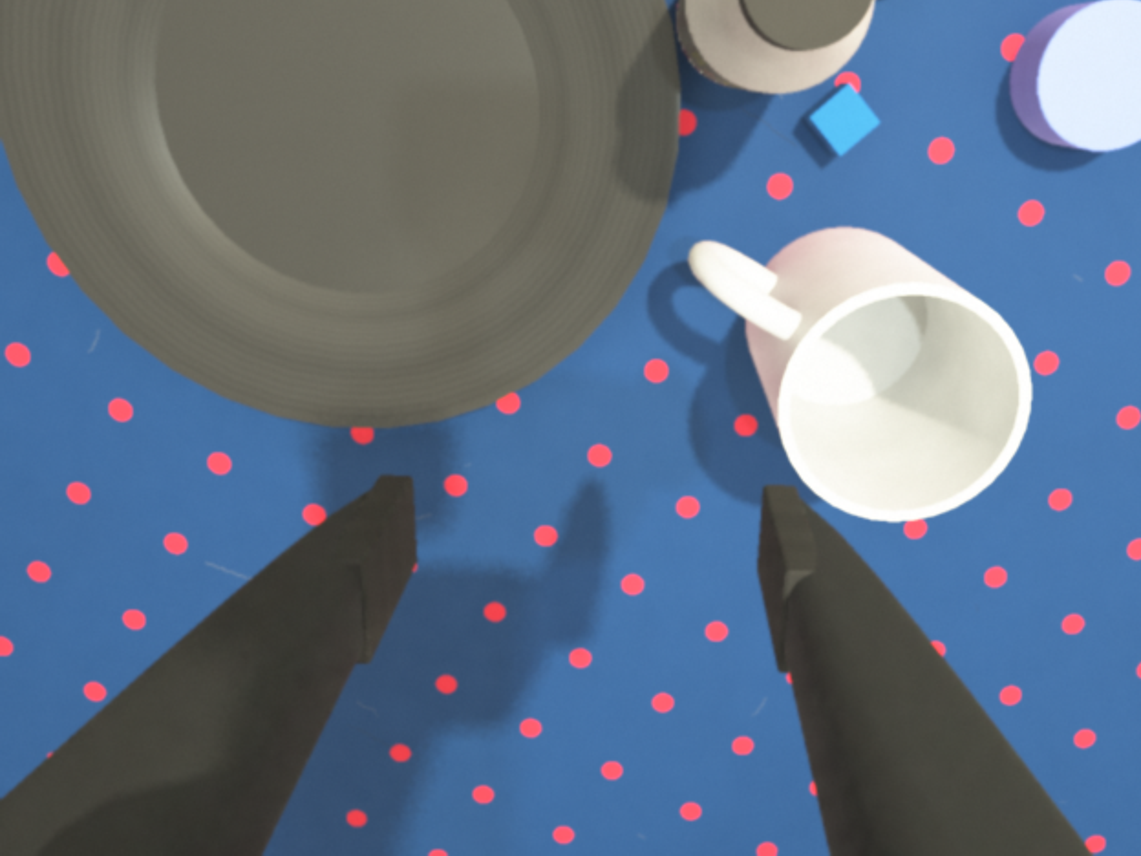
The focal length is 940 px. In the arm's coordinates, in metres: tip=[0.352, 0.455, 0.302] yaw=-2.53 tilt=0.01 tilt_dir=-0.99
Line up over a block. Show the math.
Block: at (842, 117)
Where the gripper would land: (620, 292)
Gap right in the image ≈ 0.081 m
Gap up in the image ≈ 0.073 m
Image right, in the arm's axes = (cos(yaw), sin(yaw)) = (cos(-2.53), sin(-2.53)) = (-0.819, -0.574)
Image up, in the arm's axes = (-sin(yaw), cos(yaw)) = (0.574, -0.819)
Move = gap right × image right + gap up × image up = 0.081 × (-0.819, -0.574) + 0.073 × (0.574, -0.819) = (-0.024, -0.106) m
Target = tip + move = (0.352, 0.455) + (-0.024, -0.106) = (0.328, 0.349) m
Length of the move = √((-0.024)² + (-0.106)²) = 0.109 m
Already lined up (within 0.02 m)? 0.109 ≥ 0.02, so no
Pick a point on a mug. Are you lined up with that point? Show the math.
Mug: at (876, 374)
Where the gripper would land: (620, 292)
Gap right in the image ≈ 0.108 m
Gap up in the image ≈ -0.031 m
Image right, in the arm's axes = (cos(yaw), sin(yaw)) = (cos(-2.53), sin(-2.53)) = (-0.819, -0.574)
Image up, in the arm's axes = (-sin(yaw), cos(yaw)) = (0.574, -0.819)
Move = gap right × image right + gap up × image up = 0.108 × (-0.819, -0.574) + (-0.031) × (0.574, -0.819) = (-0.106, -0.037) m
Target = tip + move = (0.352, 0.455) + (-0.106, -0.037) = (0.246, 0.418) m
Length of the move = √((-0.106)² + (-0.037)²) = 0.112 m
Lined up (within 0.02 m)? 0.112 ≥ 0.02, so no
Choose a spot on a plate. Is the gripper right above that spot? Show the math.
Plate: at (339, 121)
Where the gripper would land: (620, 292)
Gap right in the image ≈ -0.110 m
Gap up in the image ≈ 0.065 m
Image right, in the arm's axes = (cos(yaw), sin(yaw)) = (cos(-2.53), sin(-2.53)) = (-0.819, -0.574)
Image up, in the arm's axes = (-sin(yaw), cos(yaw)) = (0.574, -0.819)
Move = gap right × image right + gap up × image up = -0.110 × (-0.819, -0.574) + 0.065 × (0.574, -0.819) = (0.127, 0.010) m
Target = tip + move = (0.352, 0.455) + (0.127, 0.010) = (0.479, 0.465) m
Length of the move = √(0.127² + 0.010²) = 0.127 m
Lined up (within 0.02 m)? 0.127 ≥ 0.02, so no
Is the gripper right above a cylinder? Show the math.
Cylinder: at (1098, 74)
Where the gripper would land: (620, 292)
Gap right in the image ≈ 0.169 m
Gap up in the image ≈ 0.091 m
Image right, in the arm's axes = (cos(yaw), sin(yaw)) = (cos(-2.53), sin(-2.53)) = (-0.819, -0.574)
Image up, in the arm's axes = (-sin(yaw), cos(yaw)) = (0.574, -0.819)
Move = gap right × image right + gap up × image up = 0.169 × (-0.819, -0.574) + 0.091 × (0.574, -0.819) = (-0.086, -0.172) m
Target = tip + move = (0.352, 0.455) + (-0.086, -0.172) = (0.266, 0.283) m
Length of the move = √((-0.086)² + (-0.172)²) = 0.192 m
Lined up (within 0.02 m)? 0.192 ≥ 0.02, so no
